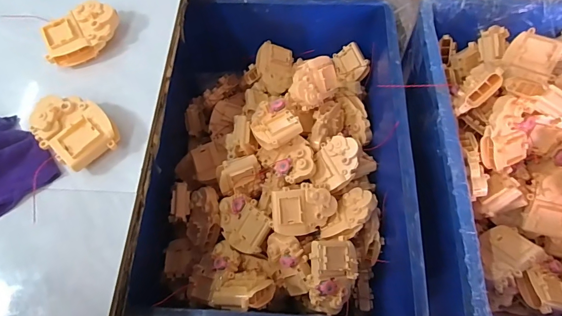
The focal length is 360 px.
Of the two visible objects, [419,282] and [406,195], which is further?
[406,195]

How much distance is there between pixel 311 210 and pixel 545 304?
1.085 ft

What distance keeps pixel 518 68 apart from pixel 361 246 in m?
0.358

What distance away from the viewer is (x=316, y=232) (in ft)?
1.829

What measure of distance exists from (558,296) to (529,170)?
18.3 centimetres

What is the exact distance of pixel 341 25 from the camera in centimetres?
66.3

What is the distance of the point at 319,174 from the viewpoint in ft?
1.863

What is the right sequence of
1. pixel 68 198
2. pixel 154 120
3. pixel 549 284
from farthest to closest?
pixel 549 284
pixel 154 120
pixel 68 198

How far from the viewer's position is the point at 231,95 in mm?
734

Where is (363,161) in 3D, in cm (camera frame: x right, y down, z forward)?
(13.2, 0.6, 57.4)

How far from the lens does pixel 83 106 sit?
0.423 meters

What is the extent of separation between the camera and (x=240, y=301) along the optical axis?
457mm

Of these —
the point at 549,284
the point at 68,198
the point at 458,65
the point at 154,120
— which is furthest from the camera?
the point at 458,65

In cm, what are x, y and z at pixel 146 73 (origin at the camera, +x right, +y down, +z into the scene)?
(-17.4, -10.9, 47.1)

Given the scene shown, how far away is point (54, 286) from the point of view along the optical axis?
0.370 meters

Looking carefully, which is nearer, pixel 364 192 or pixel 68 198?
pixel 68 198

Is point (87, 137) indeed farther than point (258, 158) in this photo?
No

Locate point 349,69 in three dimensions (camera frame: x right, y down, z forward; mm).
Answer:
(132, -169, 693)

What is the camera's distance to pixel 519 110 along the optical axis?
1.593 ft

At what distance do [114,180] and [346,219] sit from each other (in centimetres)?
31.8

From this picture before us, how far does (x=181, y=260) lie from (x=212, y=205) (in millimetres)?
120

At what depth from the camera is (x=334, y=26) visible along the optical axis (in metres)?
0.664

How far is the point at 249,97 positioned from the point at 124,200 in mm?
314
